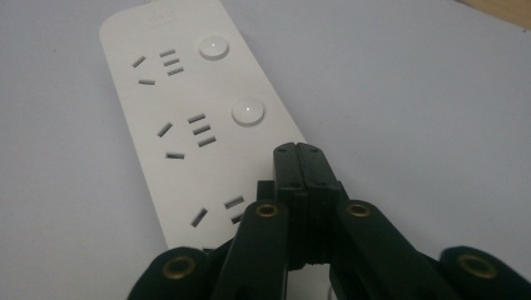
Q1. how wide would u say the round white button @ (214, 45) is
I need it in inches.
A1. 0.6 in.

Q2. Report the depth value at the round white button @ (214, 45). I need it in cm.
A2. 13.8 cm.

